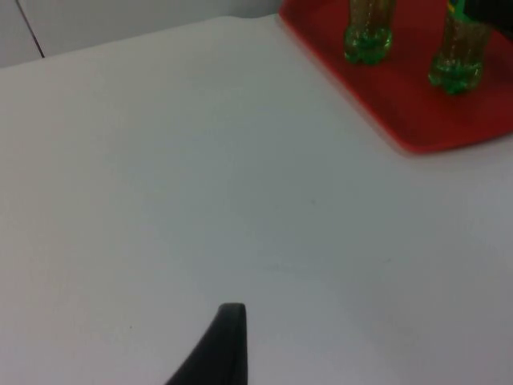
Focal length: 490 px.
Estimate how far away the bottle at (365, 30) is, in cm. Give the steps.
True size ~ 5.6 cm
Edge pixels: (346, 29), (391, 33)
Apparent size = sqrt((391 - 346)**2 + (33 - 29)**2) = 45 px
Distance = focal length * true size / apparent size = 490 * 5.6 / 45 = 61.0 cm
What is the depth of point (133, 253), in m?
0.48
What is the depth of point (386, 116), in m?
0.57
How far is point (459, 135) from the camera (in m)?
0.55
